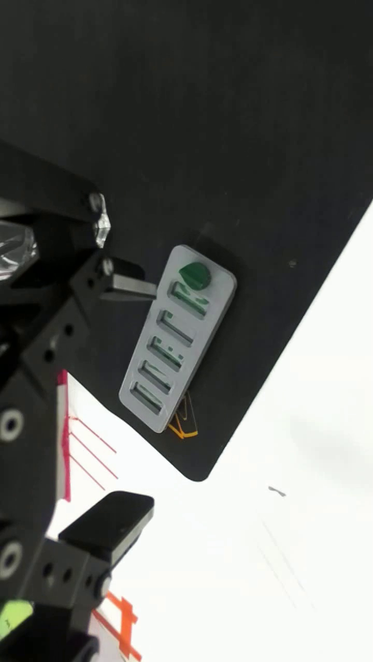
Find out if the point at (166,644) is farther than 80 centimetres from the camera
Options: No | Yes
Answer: No
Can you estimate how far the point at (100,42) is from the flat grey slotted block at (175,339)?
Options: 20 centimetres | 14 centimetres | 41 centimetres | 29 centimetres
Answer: 20 centimetres
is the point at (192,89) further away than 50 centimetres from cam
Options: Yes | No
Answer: No
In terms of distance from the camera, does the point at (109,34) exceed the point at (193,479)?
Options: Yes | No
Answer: No
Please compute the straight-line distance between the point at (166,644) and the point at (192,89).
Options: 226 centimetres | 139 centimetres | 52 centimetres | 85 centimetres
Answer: 52 centimetres
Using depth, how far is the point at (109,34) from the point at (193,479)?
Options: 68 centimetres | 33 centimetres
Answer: 33 centimetres
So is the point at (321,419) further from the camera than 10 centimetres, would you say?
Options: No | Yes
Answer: Yes
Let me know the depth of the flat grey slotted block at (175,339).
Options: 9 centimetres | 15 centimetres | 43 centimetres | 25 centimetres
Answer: 25 centimetres
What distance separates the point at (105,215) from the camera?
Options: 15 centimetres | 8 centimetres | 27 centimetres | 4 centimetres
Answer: 27 centimetres
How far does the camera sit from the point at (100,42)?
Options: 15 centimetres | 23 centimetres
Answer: 23 centimetres
